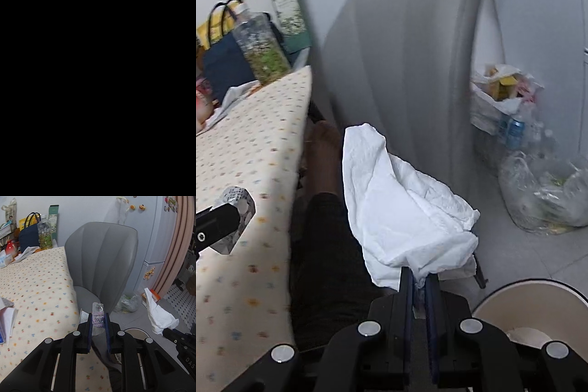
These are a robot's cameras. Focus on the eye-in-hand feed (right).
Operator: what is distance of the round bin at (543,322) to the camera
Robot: That's 499 mm.
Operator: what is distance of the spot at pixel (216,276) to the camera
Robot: That's 207 mm.
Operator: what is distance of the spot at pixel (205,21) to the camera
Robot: That's 738 mm.
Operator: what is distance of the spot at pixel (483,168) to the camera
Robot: That's 1184 mm.
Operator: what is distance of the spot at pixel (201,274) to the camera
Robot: That's 217 mm.
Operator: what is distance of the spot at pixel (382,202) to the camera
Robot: That's 145 mm.
